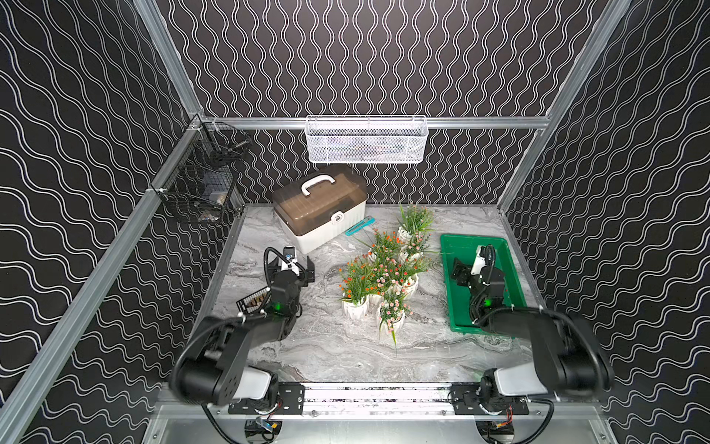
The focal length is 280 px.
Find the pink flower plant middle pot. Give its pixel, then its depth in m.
(418, 243), 0.924 m
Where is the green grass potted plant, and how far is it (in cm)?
(416, 218), 102.0 cm
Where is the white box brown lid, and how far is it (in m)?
(310, 210), 0.922 m
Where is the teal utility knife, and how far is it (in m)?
(368, 221), 1.154 m
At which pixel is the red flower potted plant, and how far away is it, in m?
(386, 244), 0.915 m
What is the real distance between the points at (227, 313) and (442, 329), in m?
0.707
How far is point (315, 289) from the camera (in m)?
0.976
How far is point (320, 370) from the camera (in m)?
0.810
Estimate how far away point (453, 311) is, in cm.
85.9
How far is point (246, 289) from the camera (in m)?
0.965
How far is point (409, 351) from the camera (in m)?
0.847
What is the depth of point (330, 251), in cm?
107.5
